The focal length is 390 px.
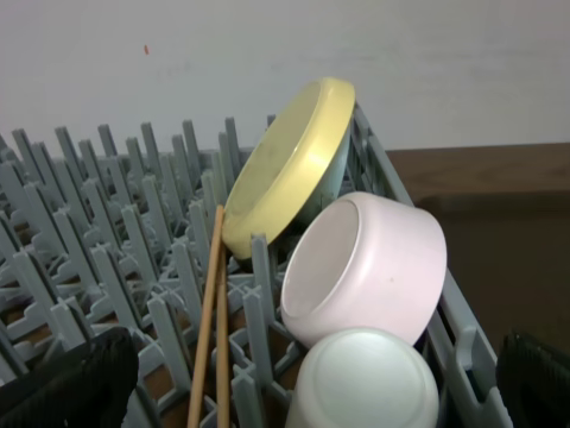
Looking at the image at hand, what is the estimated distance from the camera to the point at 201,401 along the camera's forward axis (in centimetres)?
23.9

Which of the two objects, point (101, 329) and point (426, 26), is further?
point (426, 26)

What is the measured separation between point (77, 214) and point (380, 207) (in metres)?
0.372

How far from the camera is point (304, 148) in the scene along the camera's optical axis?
0.881ft

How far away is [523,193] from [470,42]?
9.21 inches

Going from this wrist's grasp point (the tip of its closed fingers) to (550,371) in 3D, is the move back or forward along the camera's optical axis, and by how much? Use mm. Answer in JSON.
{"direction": "back", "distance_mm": 24}

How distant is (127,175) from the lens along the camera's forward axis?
1.691ft

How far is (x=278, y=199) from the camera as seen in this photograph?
27.4cm

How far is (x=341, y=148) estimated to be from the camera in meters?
0.281

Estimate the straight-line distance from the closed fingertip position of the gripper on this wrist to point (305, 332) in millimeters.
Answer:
129

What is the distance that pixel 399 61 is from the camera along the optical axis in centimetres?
54.1

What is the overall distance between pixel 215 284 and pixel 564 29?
0.583 m

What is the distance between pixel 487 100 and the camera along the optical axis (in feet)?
1.856

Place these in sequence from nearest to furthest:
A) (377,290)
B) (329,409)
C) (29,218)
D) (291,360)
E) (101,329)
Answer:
(329,409)
(377,290)
(291,360)
(101,329)
(29,218)

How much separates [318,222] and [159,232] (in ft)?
0.638

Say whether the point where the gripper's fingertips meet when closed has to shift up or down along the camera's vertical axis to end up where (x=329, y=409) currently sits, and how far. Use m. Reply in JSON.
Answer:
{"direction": "down", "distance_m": 0.041}

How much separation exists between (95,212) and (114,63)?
0.285 m

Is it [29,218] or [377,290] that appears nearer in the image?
[377,290]

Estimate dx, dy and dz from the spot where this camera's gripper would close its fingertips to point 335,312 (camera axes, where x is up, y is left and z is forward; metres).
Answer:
(-0.019, -0.022, 0.111)

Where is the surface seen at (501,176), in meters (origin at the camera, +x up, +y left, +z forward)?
(0.051, -0.295, 0.504)

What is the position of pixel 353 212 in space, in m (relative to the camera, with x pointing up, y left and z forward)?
(0.001, -0.042, 0.234)

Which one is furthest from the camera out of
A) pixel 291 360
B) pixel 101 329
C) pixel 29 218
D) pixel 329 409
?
pixel 29 218

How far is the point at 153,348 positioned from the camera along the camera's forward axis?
283 millimetres

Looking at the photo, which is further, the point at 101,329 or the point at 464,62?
the point at 464,62

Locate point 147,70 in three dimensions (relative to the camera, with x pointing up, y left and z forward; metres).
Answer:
(0.204, 0.195, 0.563)

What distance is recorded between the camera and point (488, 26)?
514 mm

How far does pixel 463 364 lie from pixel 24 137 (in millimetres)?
548
